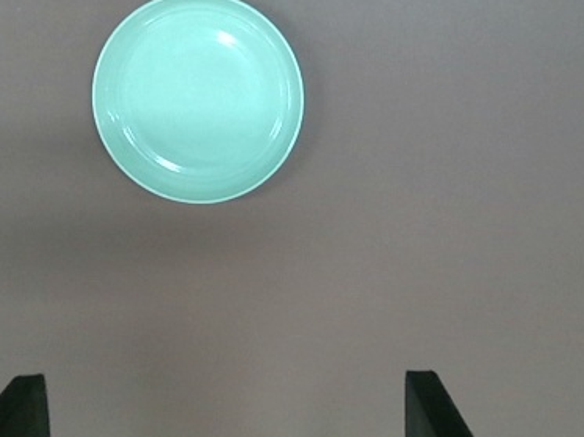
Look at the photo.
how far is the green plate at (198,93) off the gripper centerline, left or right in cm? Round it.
left 5 centimetres
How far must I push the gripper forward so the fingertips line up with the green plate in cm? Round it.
~44 centimetres
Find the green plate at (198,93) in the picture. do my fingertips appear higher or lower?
lower
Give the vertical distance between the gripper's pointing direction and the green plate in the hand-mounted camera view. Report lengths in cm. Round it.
up 8 centimetres
